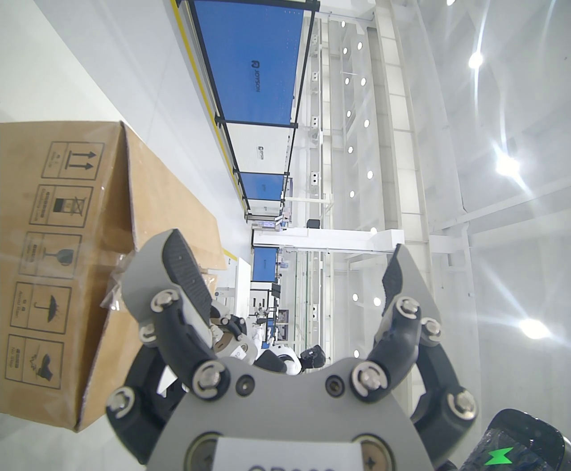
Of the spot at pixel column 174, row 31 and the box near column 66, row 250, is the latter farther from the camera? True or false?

False.

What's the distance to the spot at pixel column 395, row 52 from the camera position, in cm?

Around 519.8 centimetres.

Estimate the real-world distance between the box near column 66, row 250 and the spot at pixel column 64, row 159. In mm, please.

Around 76 millimetres.

